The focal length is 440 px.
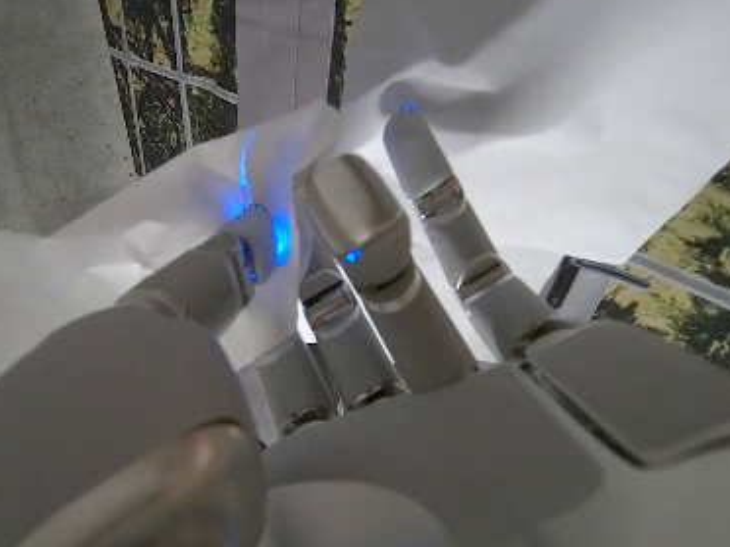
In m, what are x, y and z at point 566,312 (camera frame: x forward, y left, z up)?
(0.412, -0.179, -0.033)

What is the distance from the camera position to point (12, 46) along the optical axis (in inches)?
25.22

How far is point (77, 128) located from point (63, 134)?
27 millimetres

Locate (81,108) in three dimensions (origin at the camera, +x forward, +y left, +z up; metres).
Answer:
(0.752, 0.517, 0.275)

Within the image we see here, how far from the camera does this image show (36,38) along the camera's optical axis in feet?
2.178

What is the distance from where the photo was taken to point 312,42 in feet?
1.599

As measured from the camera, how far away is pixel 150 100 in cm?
70.0

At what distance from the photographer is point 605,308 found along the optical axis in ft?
1.285

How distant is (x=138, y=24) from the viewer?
645mm

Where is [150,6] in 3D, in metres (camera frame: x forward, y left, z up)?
(0.617, 0.315, 0.358)

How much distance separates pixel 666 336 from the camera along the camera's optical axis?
1.218 ft

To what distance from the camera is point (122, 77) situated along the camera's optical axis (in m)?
0.717

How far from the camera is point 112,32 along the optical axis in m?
0.687
